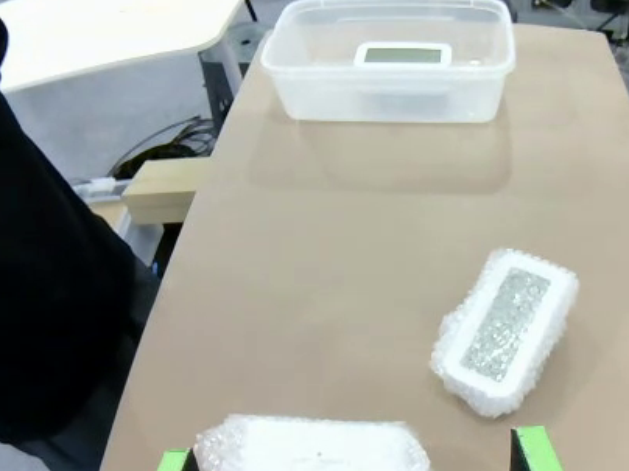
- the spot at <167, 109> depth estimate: 246.9 centimeters
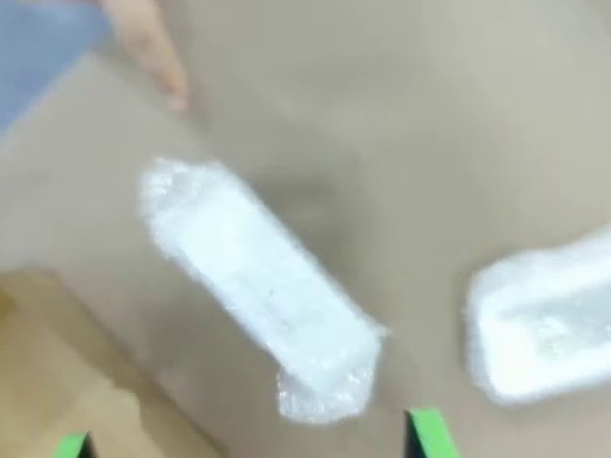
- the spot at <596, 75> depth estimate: 40.4 centimeters
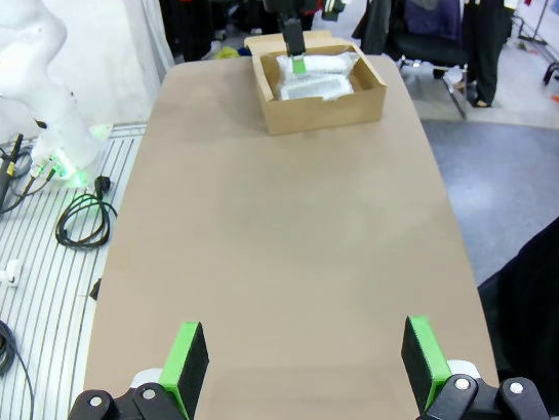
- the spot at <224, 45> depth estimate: 265.0 centimeters
